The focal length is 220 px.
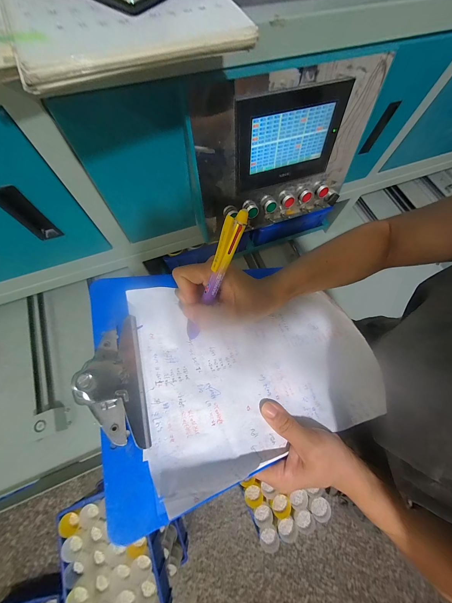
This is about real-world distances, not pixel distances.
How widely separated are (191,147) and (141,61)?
0.153 meters

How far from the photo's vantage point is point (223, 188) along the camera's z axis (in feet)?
1.386

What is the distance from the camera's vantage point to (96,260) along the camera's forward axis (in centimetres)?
54.6

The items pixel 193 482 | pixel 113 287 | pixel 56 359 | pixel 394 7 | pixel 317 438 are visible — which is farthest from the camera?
pixel 56 359

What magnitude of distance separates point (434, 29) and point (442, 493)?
652mm

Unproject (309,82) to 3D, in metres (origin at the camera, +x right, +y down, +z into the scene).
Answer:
(0.129, -0.337, 0.336)

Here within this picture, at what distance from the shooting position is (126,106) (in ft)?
0.975

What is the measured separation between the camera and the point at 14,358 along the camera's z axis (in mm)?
737

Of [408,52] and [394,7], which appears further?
[408,52]

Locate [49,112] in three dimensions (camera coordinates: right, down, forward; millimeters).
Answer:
(-223, -239, 279)

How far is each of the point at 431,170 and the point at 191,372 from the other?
105.9 centimetres

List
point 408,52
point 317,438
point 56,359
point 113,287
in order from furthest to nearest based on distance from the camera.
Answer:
1. point 56,359
2. point 408,52
3. point 113,287
4. point 317,438

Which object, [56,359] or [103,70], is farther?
[56,359]

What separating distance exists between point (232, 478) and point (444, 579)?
248mm

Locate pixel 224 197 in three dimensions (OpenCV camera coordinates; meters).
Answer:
(-0.003, -0.210, 0.442)

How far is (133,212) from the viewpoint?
0.461 m

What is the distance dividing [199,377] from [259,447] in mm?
90

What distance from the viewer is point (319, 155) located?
432 millimetres

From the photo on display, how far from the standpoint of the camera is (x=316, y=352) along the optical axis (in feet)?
0.958

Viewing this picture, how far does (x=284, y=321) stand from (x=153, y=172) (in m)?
0.356

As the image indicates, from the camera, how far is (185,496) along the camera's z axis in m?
0.161

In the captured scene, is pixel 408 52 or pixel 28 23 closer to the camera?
pixel 28 23

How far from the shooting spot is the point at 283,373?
262 mm
